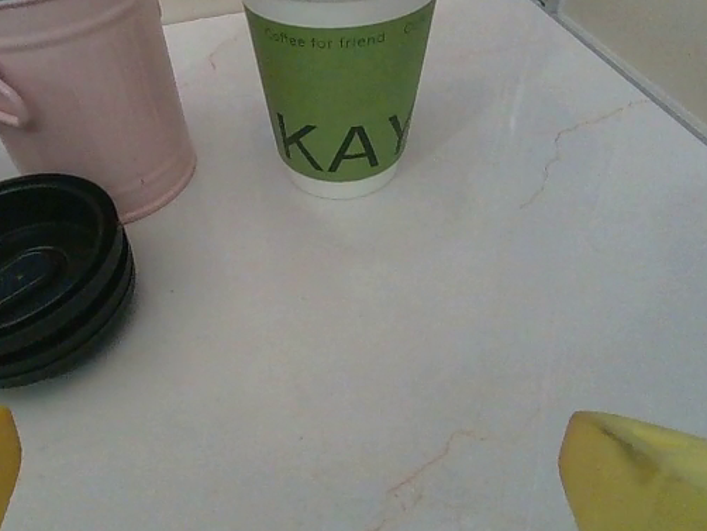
Prompt: is the round black lid left of the jaws
Response: yes

Prompt: is the takeout coffee left of the jaws
Response: no

Prompt: is the pink cup left of the jaws
Response: yes

Prompt: Can you tell how far the round black lid is from the camera? Answer in a sentence.
Response: Along the camera's viewing axis, the round black lid is 0.223 m out.

Prompt: Is the pink cup beyond where the jaws end up after a 0.22 m advance along their pointing direction?
Response: no

Prompt: What forward advance puts the fingertips level with the takeout coffee? Answer in a sentence.
Response: Only counting the approach direction, the takeout coffee is forward of the fingertip plane by 0.155 m.

